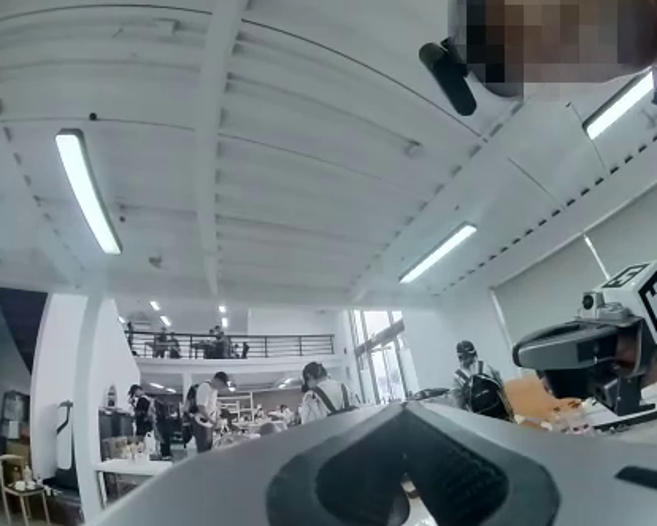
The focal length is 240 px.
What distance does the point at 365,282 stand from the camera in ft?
10.782

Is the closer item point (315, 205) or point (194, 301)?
point (315, 205)

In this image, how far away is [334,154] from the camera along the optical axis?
5.649 ft

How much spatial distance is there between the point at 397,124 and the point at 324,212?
1010 millimetres

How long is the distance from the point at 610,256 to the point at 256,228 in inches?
163.65

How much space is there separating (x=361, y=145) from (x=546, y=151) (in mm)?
1737

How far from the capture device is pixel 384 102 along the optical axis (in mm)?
1374

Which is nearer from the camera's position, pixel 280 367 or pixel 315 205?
pixel 315 205

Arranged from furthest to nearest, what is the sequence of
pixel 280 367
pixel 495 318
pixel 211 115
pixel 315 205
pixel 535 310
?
1. pixel 280 367
2. pixel 495 318
3. pixel 535 310
4. pixel 315 205
5. pixel 211 115

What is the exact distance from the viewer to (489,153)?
1607 mm

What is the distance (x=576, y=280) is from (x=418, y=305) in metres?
2.672

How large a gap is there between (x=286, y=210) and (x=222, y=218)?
0.585 meters

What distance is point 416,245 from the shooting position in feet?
9.125

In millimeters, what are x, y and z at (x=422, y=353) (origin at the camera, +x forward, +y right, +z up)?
(4639, 1962, -1961)

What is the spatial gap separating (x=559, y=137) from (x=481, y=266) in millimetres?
2487

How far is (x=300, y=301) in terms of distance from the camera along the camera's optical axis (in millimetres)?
3405

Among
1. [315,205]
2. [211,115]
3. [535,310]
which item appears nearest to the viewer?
[211,115]

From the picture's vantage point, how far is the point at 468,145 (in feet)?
5.249

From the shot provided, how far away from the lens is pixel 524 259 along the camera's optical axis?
9.030 feet

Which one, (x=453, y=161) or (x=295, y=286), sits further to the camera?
(x=295, y=286)

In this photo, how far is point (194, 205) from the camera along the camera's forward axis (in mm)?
2045

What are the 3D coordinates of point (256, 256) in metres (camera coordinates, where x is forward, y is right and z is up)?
(2.755, -0.807, 0.075)

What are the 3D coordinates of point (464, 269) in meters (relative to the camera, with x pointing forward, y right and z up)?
(3.499, 2.196, -0.079)
